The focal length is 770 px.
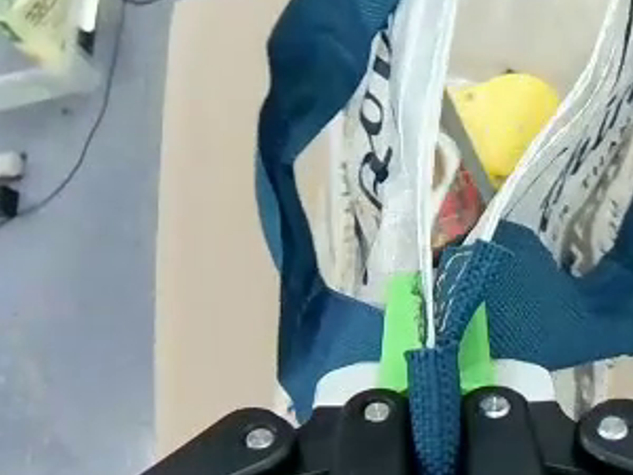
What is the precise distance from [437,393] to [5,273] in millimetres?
1900

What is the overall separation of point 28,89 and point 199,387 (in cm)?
148.8

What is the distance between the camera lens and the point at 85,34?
180.7cm

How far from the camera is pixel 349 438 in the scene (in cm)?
10.5

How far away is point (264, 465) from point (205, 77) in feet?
2.001

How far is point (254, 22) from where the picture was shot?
0.677m

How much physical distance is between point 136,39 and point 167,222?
1.348 metres

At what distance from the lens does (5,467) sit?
170.9 centimetres

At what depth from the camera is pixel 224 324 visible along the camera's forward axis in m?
0.613

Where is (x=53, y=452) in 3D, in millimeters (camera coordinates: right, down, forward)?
(-614, 505, 1667)

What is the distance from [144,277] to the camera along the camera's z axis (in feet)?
5.532

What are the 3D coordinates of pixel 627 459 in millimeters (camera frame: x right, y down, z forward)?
(40, 31, 93)

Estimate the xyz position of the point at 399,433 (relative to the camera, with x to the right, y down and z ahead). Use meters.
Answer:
(0.011, 0.027, 0.104)

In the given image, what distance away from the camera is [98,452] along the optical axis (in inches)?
64.00

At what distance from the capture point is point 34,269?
1803 mm

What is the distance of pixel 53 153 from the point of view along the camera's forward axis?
186.9 cm
